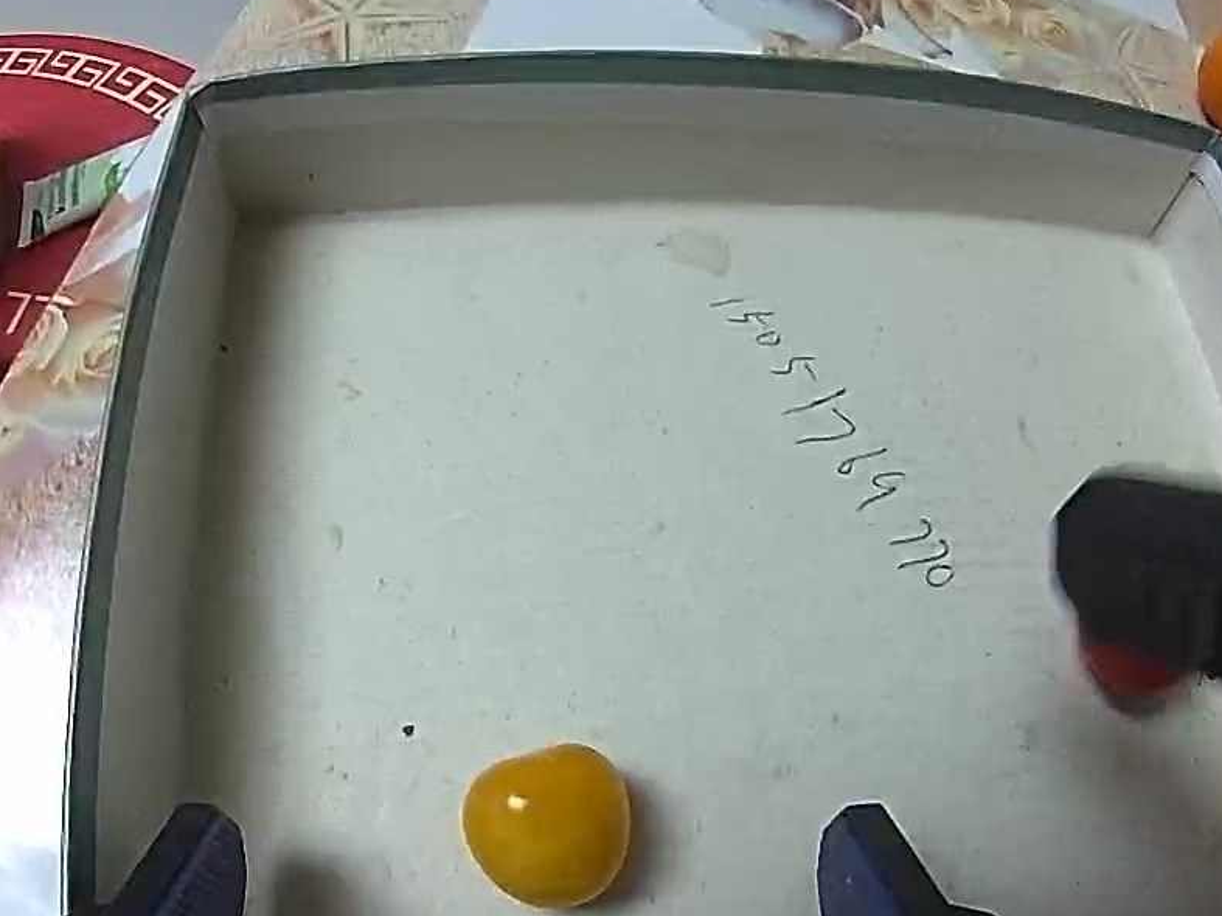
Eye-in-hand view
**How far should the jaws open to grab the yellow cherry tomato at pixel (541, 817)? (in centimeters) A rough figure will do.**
2 cm

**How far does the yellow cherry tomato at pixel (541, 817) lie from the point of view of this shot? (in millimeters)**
117 mm

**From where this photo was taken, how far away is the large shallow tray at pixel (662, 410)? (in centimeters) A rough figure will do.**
16 cm

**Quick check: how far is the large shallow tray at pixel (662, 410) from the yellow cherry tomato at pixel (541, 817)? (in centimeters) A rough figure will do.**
7 cm

